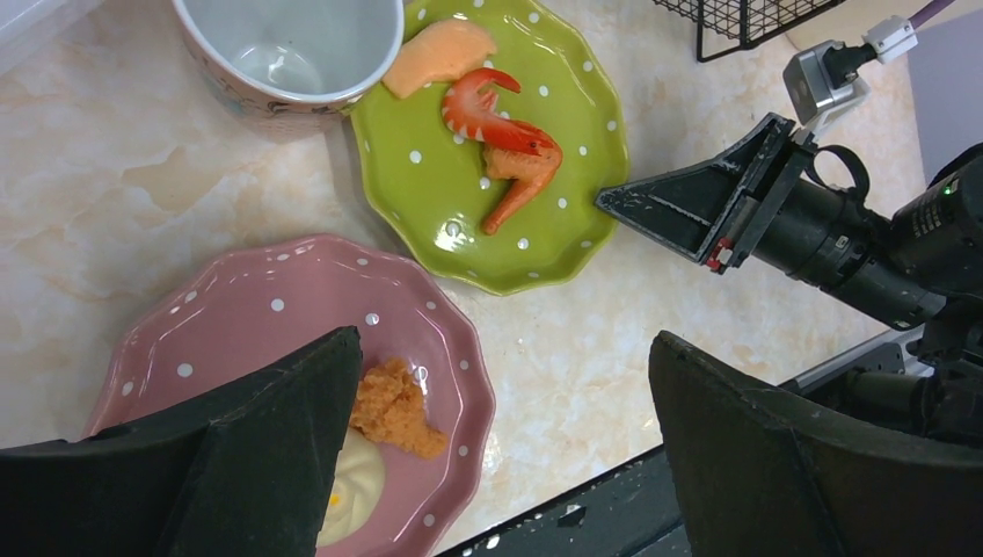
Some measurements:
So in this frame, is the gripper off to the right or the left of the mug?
right
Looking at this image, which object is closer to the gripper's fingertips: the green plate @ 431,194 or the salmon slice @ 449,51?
the green plate
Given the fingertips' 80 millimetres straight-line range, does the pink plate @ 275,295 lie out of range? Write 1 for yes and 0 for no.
1
